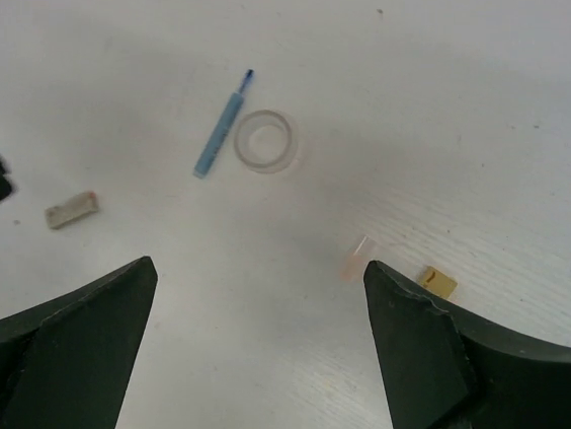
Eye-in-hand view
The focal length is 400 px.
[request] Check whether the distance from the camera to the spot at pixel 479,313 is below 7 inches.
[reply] No
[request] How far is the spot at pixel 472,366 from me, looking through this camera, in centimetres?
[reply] 7.2 centimetres
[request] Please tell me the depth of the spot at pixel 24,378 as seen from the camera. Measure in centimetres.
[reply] 7.2 centimetres
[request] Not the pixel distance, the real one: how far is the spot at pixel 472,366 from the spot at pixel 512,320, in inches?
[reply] 9.8 inches
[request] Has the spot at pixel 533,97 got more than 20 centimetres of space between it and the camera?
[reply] Yes
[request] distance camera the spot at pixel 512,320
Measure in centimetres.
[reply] 28.0 centimetres
